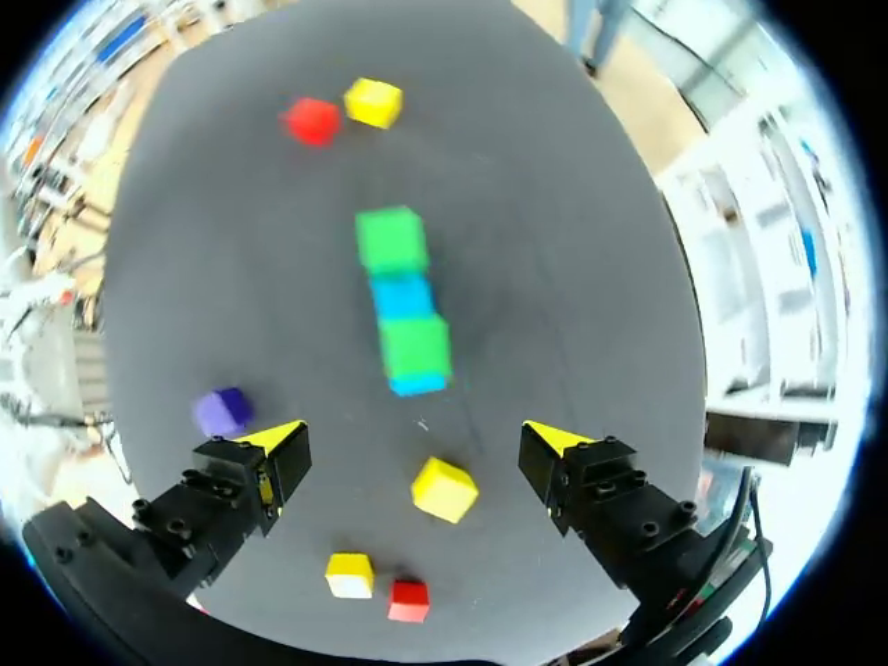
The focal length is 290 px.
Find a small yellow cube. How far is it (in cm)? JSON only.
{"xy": [350, 569], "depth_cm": 16.1}
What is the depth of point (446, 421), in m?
0.200
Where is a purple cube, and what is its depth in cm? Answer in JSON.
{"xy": [224, 412], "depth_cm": 15.9}
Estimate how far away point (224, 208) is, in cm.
20.2
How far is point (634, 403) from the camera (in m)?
0.212
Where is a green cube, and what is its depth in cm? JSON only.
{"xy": [414, 343], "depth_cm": 14.5}
